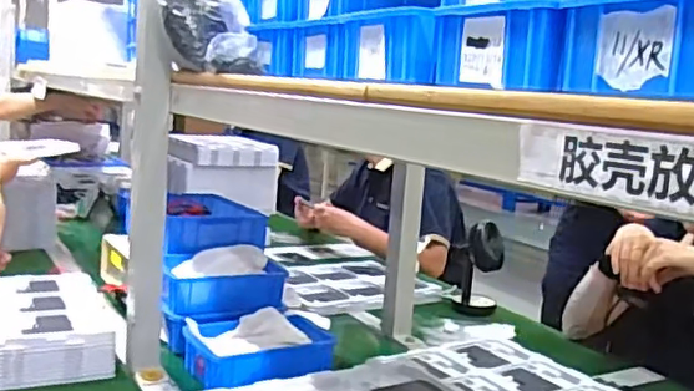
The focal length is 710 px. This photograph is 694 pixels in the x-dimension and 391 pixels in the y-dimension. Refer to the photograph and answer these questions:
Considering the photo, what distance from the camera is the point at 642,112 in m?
0.348

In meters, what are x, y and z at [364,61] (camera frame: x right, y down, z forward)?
(0.016, -0.123, 0.653)

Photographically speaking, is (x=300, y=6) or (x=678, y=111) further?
(x=300, y=6)

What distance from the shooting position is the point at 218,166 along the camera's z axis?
2.104 meters

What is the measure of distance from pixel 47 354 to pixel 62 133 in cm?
181.0

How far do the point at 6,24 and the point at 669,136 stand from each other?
2.332 metres

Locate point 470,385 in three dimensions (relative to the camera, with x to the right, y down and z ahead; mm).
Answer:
(175, 270, 1013)

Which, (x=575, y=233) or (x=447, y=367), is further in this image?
(x=575, y=233)

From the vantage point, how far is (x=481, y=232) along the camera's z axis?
1.362 meters

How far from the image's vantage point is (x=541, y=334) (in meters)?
1.288

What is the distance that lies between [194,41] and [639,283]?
752 mm

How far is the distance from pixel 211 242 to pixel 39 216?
0.534 meters

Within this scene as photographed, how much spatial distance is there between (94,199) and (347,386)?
1311 millimetres

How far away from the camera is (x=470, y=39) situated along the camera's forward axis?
0.538 meters

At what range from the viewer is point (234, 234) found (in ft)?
4.145

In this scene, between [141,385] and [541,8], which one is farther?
[141,385]

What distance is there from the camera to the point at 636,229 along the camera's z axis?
1159 mm

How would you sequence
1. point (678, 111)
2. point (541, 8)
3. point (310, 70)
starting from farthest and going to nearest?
point (310, 70) → point (541, 8) → point (678, 111)

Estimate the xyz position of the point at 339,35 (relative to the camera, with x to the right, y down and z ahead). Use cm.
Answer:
(-0.7, -15.5, 69.0)

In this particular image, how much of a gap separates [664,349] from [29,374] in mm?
1094

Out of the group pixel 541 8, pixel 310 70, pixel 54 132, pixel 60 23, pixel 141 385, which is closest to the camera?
pixel 541 8

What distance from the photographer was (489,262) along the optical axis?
53.06 inches

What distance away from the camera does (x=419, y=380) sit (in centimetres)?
88.2
